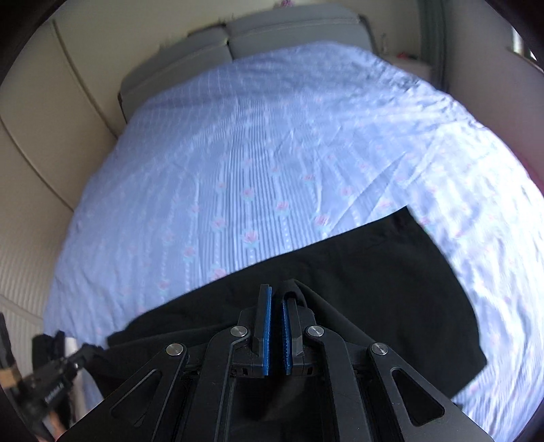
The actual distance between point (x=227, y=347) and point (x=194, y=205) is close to 34.4cm.
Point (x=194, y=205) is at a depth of 36.9cm.
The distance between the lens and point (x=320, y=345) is 6.6cm.
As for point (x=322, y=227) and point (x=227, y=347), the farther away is point (x=322, y=227).
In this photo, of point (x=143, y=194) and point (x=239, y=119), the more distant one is point (x=239, y=119).
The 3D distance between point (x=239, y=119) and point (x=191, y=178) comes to 24.0cm.
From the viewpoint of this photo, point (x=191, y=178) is 41.9cm away.
